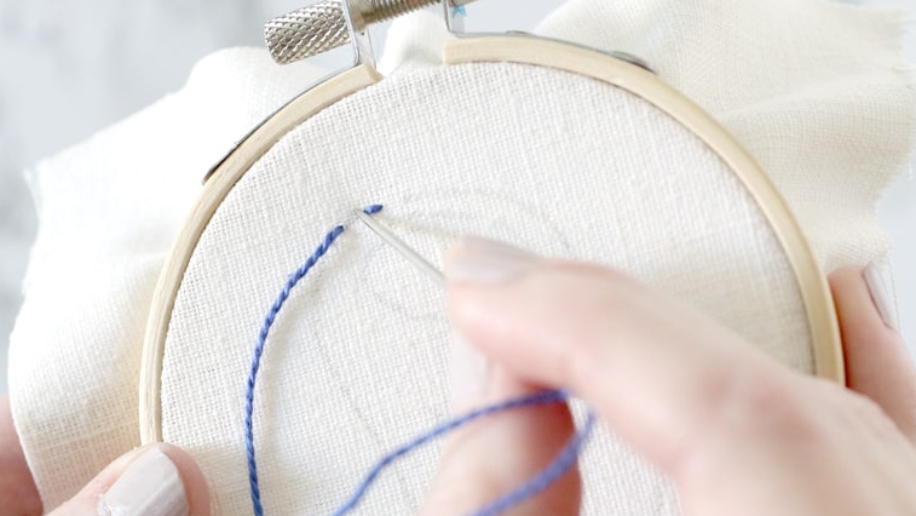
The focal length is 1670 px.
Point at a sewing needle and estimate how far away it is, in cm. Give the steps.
Location: (399, 245)
Opposite edges: (355, 211), (442, 277)
Span in the image = √((442 − 355)² + (277 − 211)²) = 109 px
Real span ≈ 1.6 cm
Depth = focal length × real span / span in the image = 1670 × 1.6 / 109 = 24.5 cm
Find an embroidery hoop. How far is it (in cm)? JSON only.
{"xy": [477, 55], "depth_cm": 24.3}
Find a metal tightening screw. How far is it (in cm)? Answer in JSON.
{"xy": [379, 6], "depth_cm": 24.5}
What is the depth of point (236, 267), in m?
0.248
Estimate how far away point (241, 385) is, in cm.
24.9
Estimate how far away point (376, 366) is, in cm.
24.6
